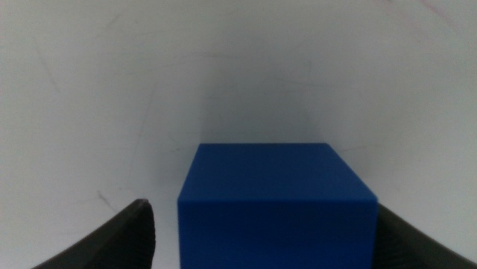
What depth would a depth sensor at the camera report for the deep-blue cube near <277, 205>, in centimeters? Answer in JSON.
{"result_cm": 9.6}
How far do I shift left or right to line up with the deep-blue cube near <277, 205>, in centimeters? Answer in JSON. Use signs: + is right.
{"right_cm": 0.5}
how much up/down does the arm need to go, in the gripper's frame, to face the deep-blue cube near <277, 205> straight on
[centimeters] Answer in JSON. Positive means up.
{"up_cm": 1.8}
